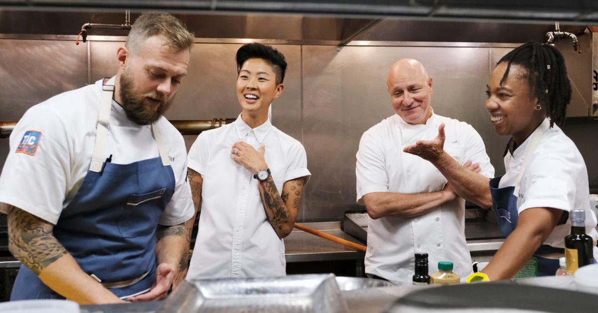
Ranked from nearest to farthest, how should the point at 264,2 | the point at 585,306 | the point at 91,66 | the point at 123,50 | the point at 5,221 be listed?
the point at 585,306, the point at 264,2, the point at 123,50, the point at 5,221, the point at 91,66

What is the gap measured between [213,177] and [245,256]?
0.37 meters

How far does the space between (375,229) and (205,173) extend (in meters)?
0.84

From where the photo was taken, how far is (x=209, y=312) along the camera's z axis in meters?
0.72

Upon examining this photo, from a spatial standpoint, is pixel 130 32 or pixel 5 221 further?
pixel 5 221

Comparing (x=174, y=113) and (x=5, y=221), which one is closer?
(x=5, y=221)

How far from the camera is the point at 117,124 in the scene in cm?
149

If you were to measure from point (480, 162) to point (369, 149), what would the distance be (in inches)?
20.3

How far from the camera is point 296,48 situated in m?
3.40

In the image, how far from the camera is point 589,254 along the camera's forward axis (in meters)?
1.22

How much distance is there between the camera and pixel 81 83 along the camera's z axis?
10.4ft

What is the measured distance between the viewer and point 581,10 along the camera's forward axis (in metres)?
0.81

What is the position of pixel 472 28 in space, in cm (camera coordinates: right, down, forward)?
(123, -91, 352)

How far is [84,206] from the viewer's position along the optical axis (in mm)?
1346

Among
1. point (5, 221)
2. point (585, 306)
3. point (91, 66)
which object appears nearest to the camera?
point (585, 306)

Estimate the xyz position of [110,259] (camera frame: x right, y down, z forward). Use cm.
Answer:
(-54, 30, 141)

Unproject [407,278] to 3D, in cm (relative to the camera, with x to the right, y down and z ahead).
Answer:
(49, 55, 223)

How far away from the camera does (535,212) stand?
136 cm

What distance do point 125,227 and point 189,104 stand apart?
194 centimetres

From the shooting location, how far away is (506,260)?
132 centimetres

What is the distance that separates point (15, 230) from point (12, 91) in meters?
2.19

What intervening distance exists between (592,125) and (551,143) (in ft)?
8.78

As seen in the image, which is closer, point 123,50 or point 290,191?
point 123,50
